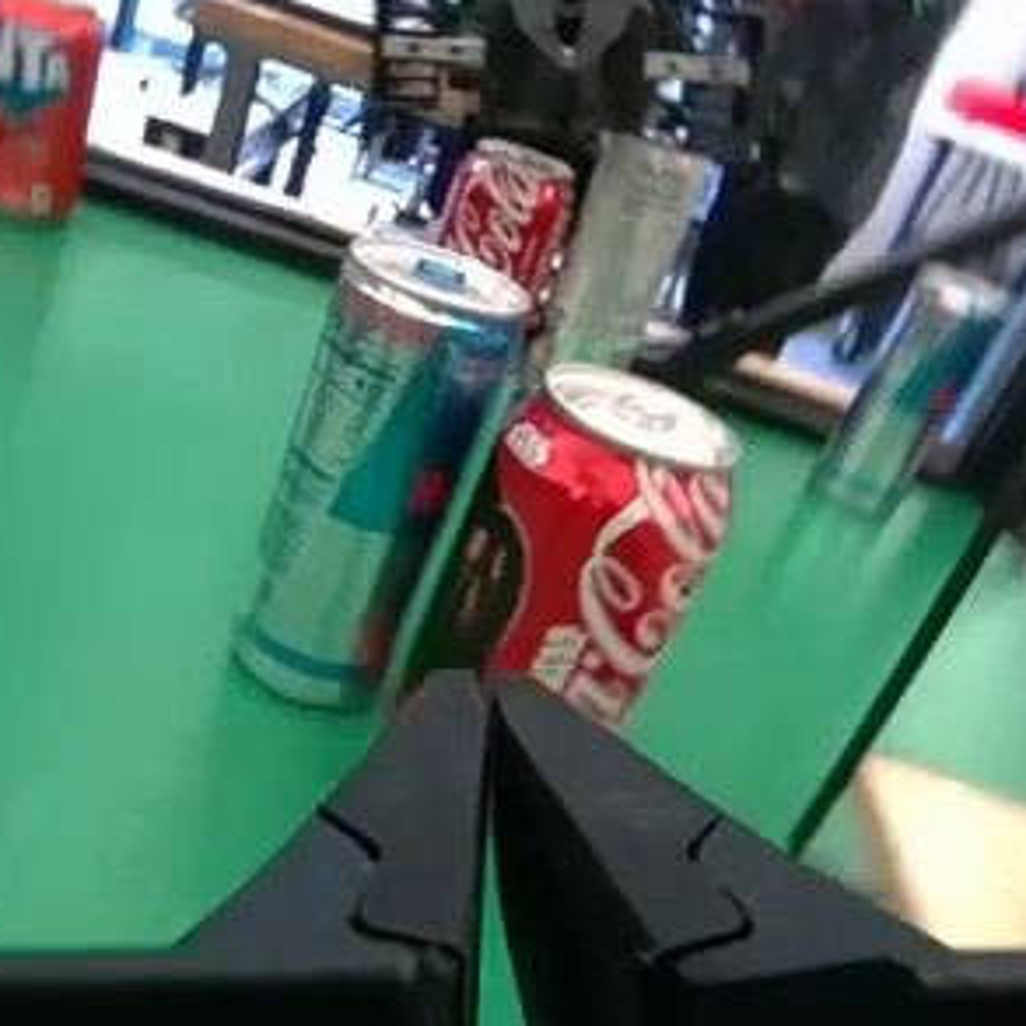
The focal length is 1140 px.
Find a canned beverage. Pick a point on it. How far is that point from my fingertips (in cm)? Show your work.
Where the fingertips would meet: at (483, 726), depth ≈ 11.0 cm
Canned beverage: at (425, 316), depth ≈ 29.3 cm
Forward = object depth − fingertip depth = 29.3 − 11.0 = 18.3 cm
Right of the fingertips ≈ 0.2 cm
Down from the fingertips ≈ -7.3 cm
Total distance = √(forward² + right² + down²) = √(18.3² + 0.2² + (-7.3)²) = 19.7 cm
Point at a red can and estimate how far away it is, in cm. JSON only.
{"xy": [36, 43], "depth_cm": 60.3}
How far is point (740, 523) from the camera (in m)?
0.588
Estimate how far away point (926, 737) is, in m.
0.451
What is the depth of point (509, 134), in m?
0.546
